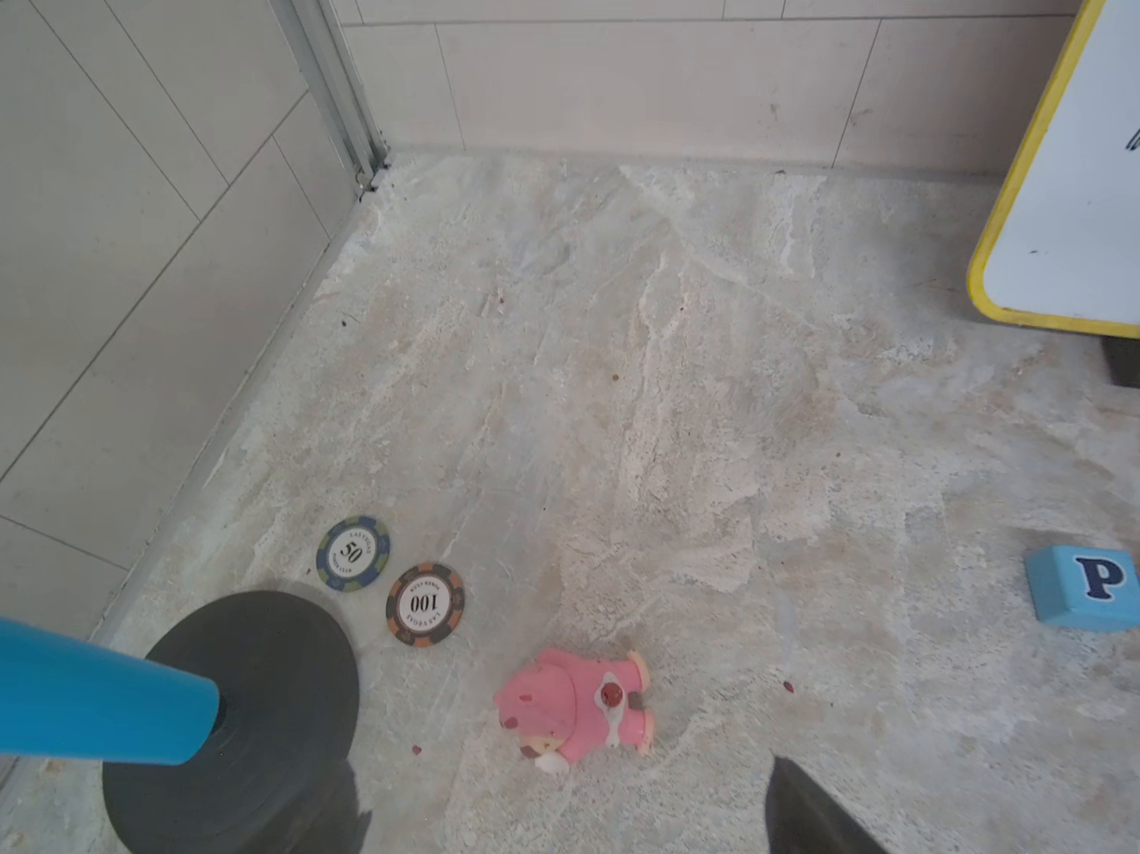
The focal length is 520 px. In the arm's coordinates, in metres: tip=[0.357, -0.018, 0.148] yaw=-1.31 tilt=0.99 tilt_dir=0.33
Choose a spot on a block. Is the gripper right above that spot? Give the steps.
Block: at (1084, 582)
Where the gripper would land: (597, 788)
Error right in the picture ≈ 0.201 m
Error up in the picture ≈ 0.068 m
Picture right, in the arm's axes = (cos(yaw), sin(yaw)) = (cos(-1.31), sin(-1.31)) = (0.258, -0.966)
Picture up, in the arm's axes = (-sin(yaw), cos(yaw)) = (0.966, 0.258)
Move = error right * picture right + error up * picture up = 0.201 * (0.258, -0.966) + 0.068 * (0.966, 0.258) = (0.118, -0.177) m
New position = tip + move = (0.357, -0.018) + (0.118, -0.177) = (0.475, -0.195) m
Distance to move = sqrt(0.118^2 + (-0.177)^2) = 0.213 m
Lined up (within 0.02 m)? 0.213 >= 0.02, so no
